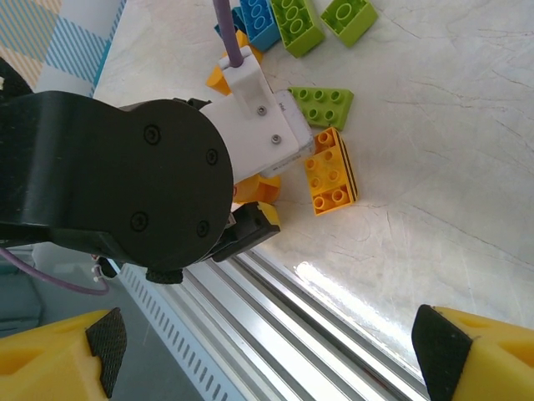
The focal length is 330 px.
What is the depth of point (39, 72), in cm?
58.5
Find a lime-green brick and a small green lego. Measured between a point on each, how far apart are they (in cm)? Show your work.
Lime-green brick: pixel (349, 17), depth ≈ 25.5 cm
Small green lego: pixel (325, 108), depth ≈ 27.0 cm
Offset in the image plane ≈ 6.9 cm
Depth offset = 27.0 - 25.5 = 1.5 cm
Total distance = sqrt(offset in the image plane^2 + depth offset^2) = sqrt(6.9^2 + 1.5^2) = 7.1 cm
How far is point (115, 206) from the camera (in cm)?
9.1
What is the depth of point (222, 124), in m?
0.186
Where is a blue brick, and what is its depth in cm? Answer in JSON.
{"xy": [260, 22], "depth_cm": 32.3}
